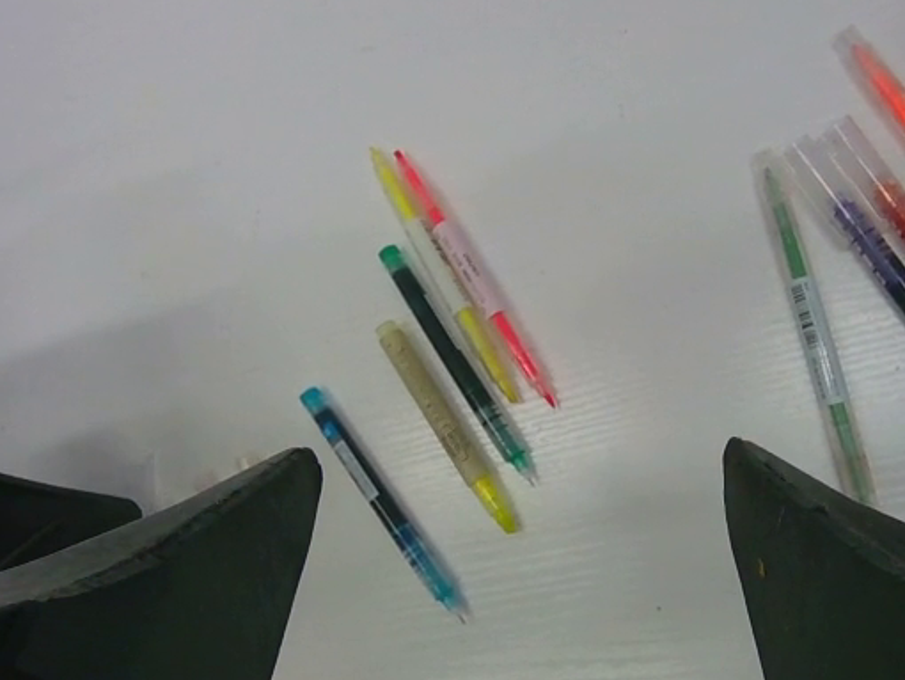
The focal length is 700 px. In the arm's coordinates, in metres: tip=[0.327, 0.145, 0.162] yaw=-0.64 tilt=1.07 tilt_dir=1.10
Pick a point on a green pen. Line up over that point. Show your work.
Green pen: at (494, 421)
Going straight down, the gripper lands at: (632, 477)
Error right in the picture ≈ -0.054 m
Error up in the picture ≈ 0.022 m
Picture right, in the arm's axes = (cos(yaw), sin(yaw)) = (cos(-0.64), sin(-0.64)) = (0.802, -0.597)
Picture up, in the arm's axes = (-sin(yaw), cos(yaw)) = (0.597, 0.802)
Move = error right × picture right + error up × picture up = -0.054 × (0.802, -0.597) + 0.022 × (0.597, 0.802) = (-0.030, 0.050) m
Goal = tip + move = (0.327, 0.145) + (-0.030, 0.050) = (0.297, 0.195) m
Length of the move = √((-0.030)² + 0.050²) = 0.058 m
Lined up before the move (within 0.02 m)? 0.058 ≥ 0.02, so no
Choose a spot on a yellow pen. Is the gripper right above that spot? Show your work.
Yellow pen: at (426, 253)
Going straight down, the gripper lands at: (632, 477)
Error right in the picture ≈ -0.083 m
Error up in the picture ≈ 0.094 m
Picture right, in the arm's axes = (cos(yaw), sin(yaw)) = (cos(-0.64), sin(-0.64)) = (0.802, -0.597)
Picture up, in the arm's axes = (-sin(yaw), cos(yaw)) = (0.597, 0.802)
Move = error right × picture right + error up × picture up = -0.083 × (0.802, -0.597) + 0.094 × (0.597, 0.802) = (-0.010, 0.125) m
Goal = tip + move = (0.327, 0.145) + (-0.010, 0.125) = (0.317, 0.270) m
Length of the move = √((-0.010)² + 0.125²) = 0.125 m
Lined up (within 0.02 m)? 0.125 ≥ 0.02, so no
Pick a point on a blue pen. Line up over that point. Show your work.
Blue pen: at (403, 531)
Going straight down, the gripper lands at: (632, 477)
Error right in the picture ≈ -0.096 m
Error up in the picture ≈ -0.022 m
Picture right, in the arm's axes = (cos(yaw), sin(yaw)) = (cos(-0.64), sin(-0.64)) = (0.802, -0.597)
Picture up, in the arm's axes = (-sin(yaw), cos(yaw)) = (0.597, 0.802)
Move = error right × picture right + error up × picture up = -0.096 × (0.802, -0.597) + (-0.022) × (0.597, 0.802) = (-0.090, 0.040) m
Goal = tip + move = (0.327, 0.145) + (-0.090, 0.040) = (0.237, 0.185) m
Length of the move = √((-0.090)² + 0.040²) = 0.098 m
Lined up before the move (within 0.02 m)? 0.098 ≥ 0.02, so no
